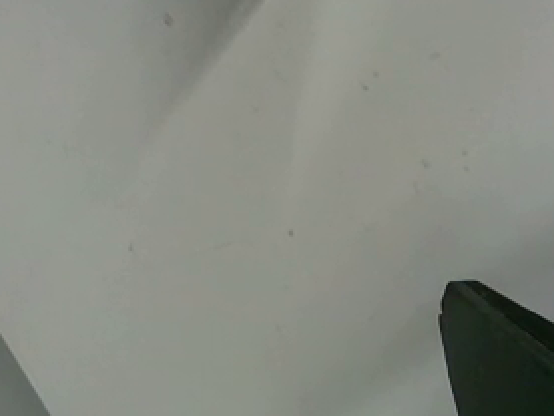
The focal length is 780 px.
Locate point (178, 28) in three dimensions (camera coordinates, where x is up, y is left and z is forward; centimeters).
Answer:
(9.5, 5.2, 41.0)

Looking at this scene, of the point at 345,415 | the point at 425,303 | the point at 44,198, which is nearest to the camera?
the point at 425,303

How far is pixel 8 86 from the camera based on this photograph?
510 mm

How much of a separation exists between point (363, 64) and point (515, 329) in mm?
248

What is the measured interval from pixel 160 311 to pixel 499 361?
36.7 cm

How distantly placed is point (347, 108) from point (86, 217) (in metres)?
0.209

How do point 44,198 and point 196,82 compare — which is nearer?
point 196,82

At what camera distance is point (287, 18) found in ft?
1.206

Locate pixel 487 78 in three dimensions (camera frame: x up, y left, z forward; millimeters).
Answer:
(52, -84, 318)

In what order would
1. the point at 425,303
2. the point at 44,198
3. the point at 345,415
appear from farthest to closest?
the point at 44,198 > the point at 345,415 > the point at 425,303

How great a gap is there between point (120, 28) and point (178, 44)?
0.045 metres

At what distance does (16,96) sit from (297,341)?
0.826 feet

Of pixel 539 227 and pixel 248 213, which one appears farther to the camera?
pixel 248 213

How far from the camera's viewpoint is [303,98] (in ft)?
1.223

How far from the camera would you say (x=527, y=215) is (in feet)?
1.052

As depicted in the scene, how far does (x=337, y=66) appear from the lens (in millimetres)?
358

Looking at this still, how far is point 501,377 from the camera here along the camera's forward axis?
0.120 metres

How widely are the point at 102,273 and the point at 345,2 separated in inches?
9.62

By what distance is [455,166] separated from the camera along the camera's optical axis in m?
0.335

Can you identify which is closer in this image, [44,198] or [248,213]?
[248,213]

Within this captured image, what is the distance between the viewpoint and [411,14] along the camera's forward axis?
13.03 inches

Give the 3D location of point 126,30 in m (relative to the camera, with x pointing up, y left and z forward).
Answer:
(0.100, 0.085, 0.433)

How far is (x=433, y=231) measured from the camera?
0.348 meters
